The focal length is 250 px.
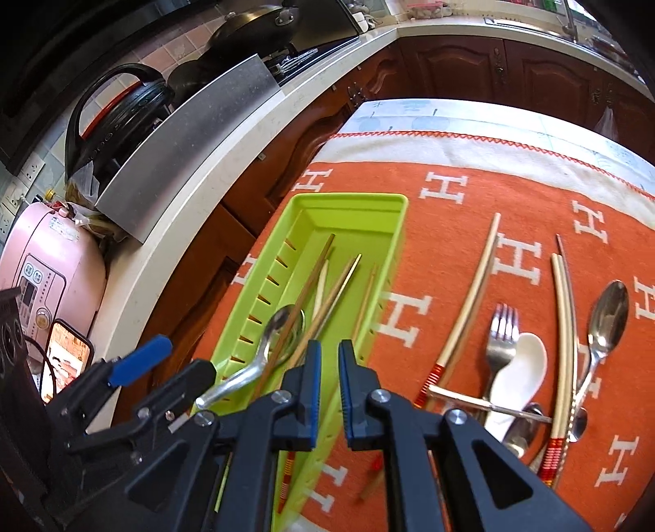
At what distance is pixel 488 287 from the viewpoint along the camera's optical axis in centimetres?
17.2

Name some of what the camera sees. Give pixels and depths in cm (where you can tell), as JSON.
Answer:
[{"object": "phone", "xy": [68, 360]}, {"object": "fork", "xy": [502, 340], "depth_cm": 13.7}, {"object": "lime green tray", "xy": [393, 229]}, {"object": "metal spoon", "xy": [606, 319]}, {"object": "pink appliance", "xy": [45, 266]}, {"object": "white spoon", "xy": [520, 368], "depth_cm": 12.5}]

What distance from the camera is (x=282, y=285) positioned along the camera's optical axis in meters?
0.246

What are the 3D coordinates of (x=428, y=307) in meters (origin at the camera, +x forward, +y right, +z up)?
(0.188, 0.079, -0.020)

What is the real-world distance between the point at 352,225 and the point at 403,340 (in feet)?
0.403

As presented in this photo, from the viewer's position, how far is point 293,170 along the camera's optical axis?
39.8cm

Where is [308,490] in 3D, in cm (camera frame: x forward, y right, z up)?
(14.1, -1.5, -15.7)

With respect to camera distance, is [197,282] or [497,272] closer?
[497,272]

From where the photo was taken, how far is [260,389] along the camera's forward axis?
20.0cm

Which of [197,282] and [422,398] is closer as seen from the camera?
[422,398]

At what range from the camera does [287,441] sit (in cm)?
6.6

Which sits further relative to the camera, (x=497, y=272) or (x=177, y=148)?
(x=177, y=148)

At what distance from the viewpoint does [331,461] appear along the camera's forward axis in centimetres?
15.9

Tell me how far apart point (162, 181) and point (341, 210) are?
24.0cm

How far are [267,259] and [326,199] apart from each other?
0.261 ft

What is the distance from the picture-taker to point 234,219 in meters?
0.335

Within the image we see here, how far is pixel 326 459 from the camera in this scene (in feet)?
0.525

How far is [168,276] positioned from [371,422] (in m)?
0.280
